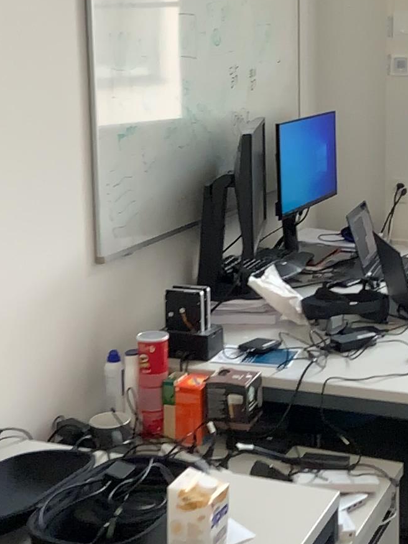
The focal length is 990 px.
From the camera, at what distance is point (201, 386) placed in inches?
97.6

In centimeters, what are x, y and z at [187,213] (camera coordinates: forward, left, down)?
(308, 5, -18)

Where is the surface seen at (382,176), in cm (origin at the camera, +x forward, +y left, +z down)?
(408, -75, -40)

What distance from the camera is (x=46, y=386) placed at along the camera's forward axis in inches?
99.4

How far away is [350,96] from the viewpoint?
13.1 feet

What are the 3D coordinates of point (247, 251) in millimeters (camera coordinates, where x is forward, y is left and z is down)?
(3307, -146, -70)

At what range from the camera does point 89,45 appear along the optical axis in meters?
2.47

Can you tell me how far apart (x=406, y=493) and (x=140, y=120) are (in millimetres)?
1213

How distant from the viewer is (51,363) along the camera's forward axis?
2.53 meters

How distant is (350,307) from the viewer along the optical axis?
3016mm

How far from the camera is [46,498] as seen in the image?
1824 millimetres

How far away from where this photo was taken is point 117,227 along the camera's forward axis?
2.71 metres

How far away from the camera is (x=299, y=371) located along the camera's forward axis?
2.52 m
